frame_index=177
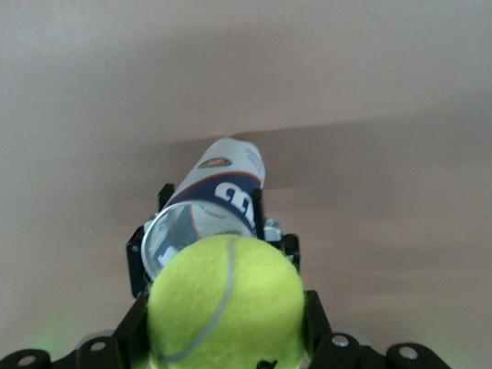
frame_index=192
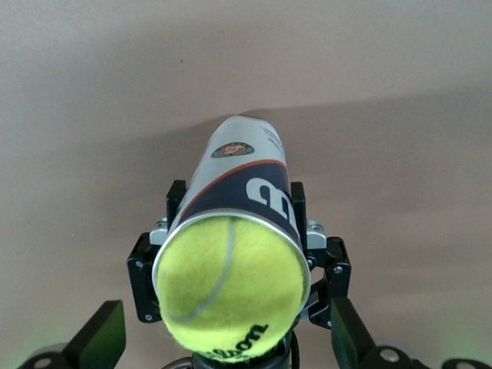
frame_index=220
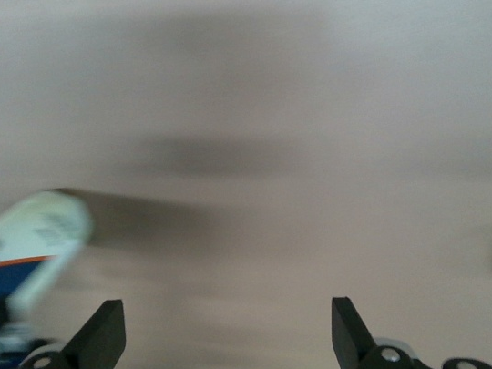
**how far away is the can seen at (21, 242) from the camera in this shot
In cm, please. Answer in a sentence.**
The can seen at (21, 242) lies at roughly 31cm from the camera.

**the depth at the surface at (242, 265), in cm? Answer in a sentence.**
The surface at (242, 265) has a depth from the camera of 40cm.

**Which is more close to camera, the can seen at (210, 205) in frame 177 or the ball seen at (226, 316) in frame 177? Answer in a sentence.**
Comparing how far the can seen at (210, 205) in frame 177 and the ball seen at (226, 316) in frame 177 are from the camera, the nearer is the ball.

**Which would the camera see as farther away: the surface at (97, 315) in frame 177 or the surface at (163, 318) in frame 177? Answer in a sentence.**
As for the surface at (97, 315) in frame 177 and the surface at (163, 318) in frame 177, the farther away is the surface at (97, 315) in frame 177.

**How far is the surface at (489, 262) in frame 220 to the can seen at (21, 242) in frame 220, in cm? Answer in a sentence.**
The surface at (489, 262) in frame 220 and the can seen at (21, 242) in frame 220 are 45cm apart.

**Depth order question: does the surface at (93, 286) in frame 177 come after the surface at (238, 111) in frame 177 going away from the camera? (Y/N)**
Y

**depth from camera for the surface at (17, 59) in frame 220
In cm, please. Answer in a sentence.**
The depth at the surface at (17, 59) in frame 220 is 33cm.

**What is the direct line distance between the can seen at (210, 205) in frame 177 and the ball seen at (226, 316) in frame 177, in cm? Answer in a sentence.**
In the real scene, the can seen at (210, 205) in frame 177 and the ball seen at (226, 316) in frame 177 are separated by 11cm, point to point.

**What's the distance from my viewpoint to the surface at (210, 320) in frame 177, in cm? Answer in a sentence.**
The z-distance from the camera to the surface at (210, 320) in frame 177 is 12cm.

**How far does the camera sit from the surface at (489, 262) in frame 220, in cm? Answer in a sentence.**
The photo places the surface at (489, 262) in frame 220 at a depth of 36cm.

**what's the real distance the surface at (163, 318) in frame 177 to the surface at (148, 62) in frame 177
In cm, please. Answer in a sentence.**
The direct distance between the surface at (163, 318) in frame 177 and the surface at (148, 62) in frame 177 works out to 33cm.

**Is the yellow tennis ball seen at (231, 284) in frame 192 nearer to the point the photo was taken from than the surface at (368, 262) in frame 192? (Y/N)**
Y

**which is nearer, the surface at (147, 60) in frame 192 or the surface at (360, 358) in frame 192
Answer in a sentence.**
Measured from the camera, the closer of the surface at (147, 60) in frame 192 and the surface at (360, 358) in frame 192 is the surface at (360, 358) in frame 192.

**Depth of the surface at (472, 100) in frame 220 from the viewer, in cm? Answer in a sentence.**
Seen from the camera, the surface at (472, 100) in frame 220 lies at a depth of 29cm.

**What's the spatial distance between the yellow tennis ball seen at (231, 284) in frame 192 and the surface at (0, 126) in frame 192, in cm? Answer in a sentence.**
The distance separating the yellow tennis ball seen at (231, 284) in frame 192 and the surface at (0, 126) in frame 192 is roughly 36cm.

